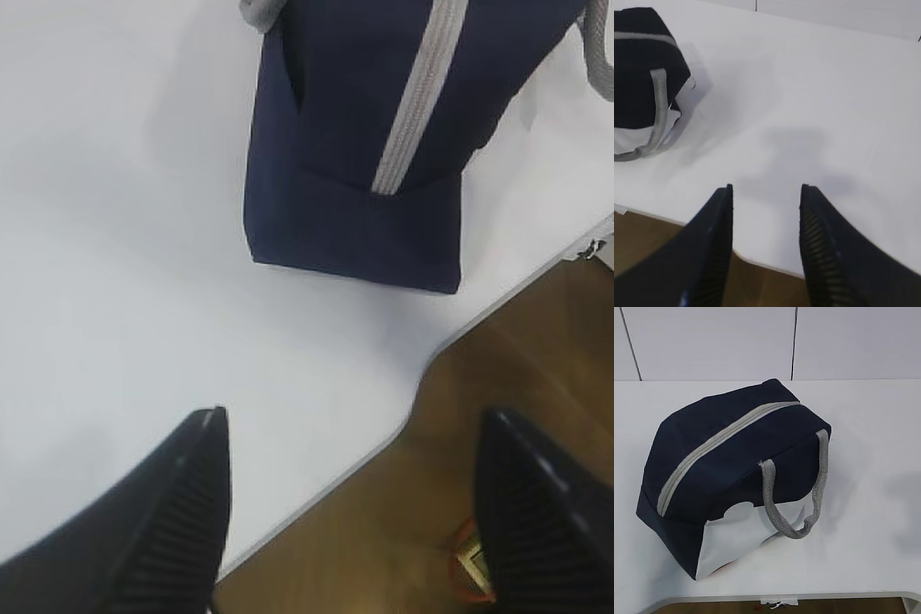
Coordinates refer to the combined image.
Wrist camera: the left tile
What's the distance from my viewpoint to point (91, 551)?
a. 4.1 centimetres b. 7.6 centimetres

b

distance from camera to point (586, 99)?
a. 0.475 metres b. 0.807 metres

a

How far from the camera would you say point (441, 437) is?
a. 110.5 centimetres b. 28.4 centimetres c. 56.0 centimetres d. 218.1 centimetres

a

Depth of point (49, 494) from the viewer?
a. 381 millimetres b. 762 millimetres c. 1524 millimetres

a

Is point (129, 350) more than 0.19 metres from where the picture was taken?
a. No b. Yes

b

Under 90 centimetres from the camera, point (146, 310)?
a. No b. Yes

b

